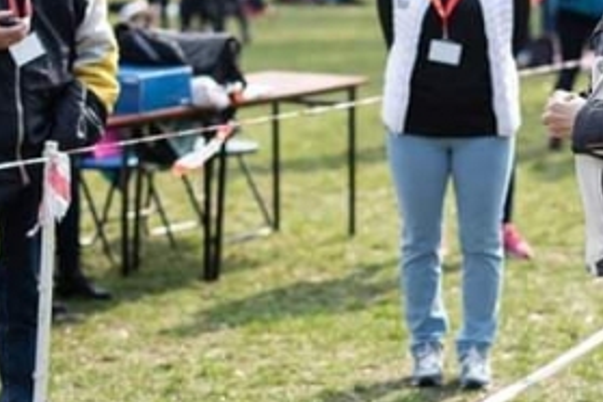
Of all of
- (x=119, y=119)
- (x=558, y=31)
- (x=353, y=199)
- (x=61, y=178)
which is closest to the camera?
(x=61, y=178)

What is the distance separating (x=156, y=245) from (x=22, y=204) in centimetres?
408

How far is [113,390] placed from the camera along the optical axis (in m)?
6.58

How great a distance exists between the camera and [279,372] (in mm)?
6797

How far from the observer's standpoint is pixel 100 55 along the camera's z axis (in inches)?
214

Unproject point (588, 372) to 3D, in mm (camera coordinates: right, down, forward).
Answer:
(1179, 706, 6620)

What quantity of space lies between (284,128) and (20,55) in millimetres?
8217

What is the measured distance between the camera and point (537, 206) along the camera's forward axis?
1030 cm

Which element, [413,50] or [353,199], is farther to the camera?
[353,199]

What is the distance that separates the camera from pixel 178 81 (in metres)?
8.01

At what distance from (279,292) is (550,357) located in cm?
175

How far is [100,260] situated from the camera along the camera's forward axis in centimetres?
900

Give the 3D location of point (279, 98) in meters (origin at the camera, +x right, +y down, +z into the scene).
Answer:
(-0.11, -0.54, 8.66)

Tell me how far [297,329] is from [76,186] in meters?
1.41

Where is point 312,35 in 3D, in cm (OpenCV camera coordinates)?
(16, -237, 2333)

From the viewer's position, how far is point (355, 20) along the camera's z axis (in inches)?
1042

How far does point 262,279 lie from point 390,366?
177cm

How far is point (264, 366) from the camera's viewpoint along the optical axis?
272 inches

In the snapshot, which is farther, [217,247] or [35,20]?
[217,247]

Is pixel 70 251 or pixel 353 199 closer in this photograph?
pixel 70 251

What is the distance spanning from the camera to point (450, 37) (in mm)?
6208

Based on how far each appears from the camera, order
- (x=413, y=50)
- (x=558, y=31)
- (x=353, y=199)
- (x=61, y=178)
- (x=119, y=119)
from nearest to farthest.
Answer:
(x=61, y=178) → (x=413, y=50) → (x=119, y=119) → (x=353, y=199) → (x=558, y=31)

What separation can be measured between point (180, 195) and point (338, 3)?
19930mm
